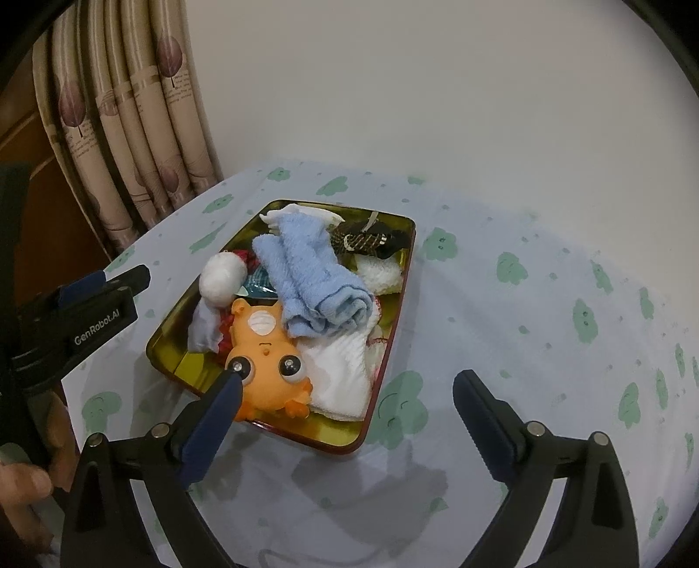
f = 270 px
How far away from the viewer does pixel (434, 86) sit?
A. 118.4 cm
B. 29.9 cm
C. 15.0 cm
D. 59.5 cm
B. 29.9 cm
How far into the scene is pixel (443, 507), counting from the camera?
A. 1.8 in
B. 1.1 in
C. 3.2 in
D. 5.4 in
D. 5.4 in
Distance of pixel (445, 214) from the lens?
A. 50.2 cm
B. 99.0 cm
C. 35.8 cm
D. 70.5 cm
C. 35.8 cm
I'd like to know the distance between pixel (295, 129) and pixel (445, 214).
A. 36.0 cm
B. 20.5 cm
A. 36.0 cm
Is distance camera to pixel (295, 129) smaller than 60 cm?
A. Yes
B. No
A. Yes
